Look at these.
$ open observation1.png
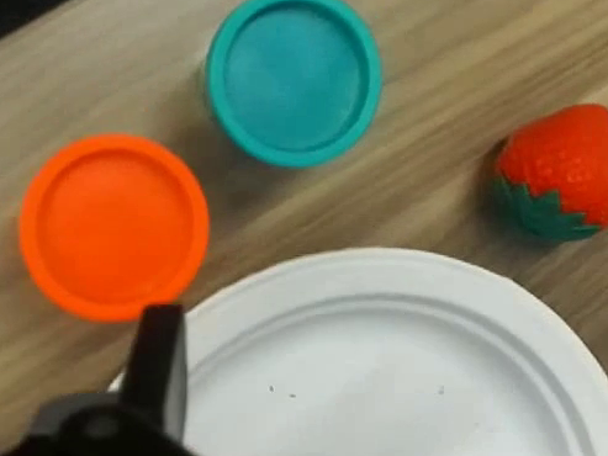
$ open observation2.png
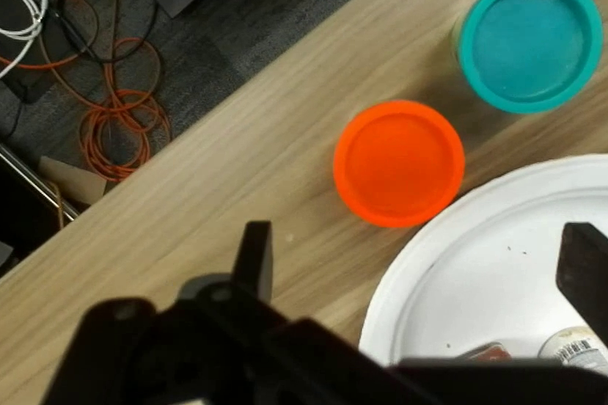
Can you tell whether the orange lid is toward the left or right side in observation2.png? right
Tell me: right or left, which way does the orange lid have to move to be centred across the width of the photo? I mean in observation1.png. right
